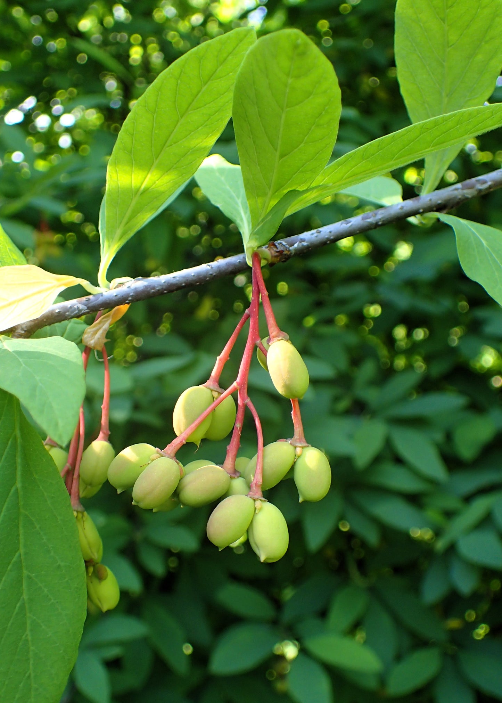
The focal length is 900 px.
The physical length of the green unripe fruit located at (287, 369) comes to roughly 1.2 centimeters.
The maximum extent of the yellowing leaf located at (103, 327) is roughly 1.4 centimeters.
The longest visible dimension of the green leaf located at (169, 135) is 6.2 centimeters.
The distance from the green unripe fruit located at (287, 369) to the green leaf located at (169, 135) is 5.7 centimeters.
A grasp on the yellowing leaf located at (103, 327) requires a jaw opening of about 0.6 centimeters.
